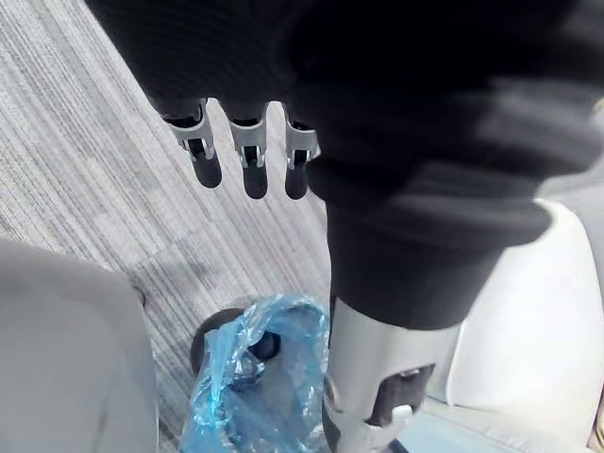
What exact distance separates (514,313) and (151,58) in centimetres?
63.1

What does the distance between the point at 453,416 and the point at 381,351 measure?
53.1cm

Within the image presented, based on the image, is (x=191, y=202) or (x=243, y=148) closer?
(x=243, y=148)

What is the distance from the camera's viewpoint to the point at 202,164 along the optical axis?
0.162 m

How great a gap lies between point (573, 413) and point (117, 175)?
0.972 metres

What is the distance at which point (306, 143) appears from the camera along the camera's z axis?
12.5 cm

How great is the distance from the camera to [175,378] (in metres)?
0.542

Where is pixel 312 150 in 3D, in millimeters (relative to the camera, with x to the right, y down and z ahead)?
(1, -38, 130)

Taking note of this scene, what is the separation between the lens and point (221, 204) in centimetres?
61.9

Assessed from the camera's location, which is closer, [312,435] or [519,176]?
[519,176]

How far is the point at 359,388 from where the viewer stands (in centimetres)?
8.9

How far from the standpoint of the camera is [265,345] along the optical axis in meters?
0.577

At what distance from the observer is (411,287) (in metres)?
0.062

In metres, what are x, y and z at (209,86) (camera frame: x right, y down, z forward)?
(-0.025, -0.036, 0.070)

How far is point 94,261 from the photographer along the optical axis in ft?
1.626

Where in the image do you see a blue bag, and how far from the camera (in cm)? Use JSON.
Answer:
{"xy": [256, 378], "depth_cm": 56.5}

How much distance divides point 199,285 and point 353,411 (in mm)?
540

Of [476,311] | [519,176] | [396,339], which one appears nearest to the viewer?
[519,176]
